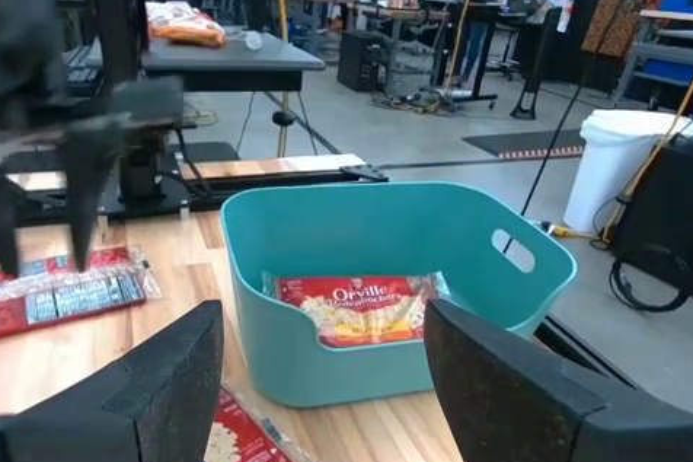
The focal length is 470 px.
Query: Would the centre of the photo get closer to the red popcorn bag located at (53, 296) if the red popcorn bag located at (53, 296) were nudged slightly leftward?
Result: no
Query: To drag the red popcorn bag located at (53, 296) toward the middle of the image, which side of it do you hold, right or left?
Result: right
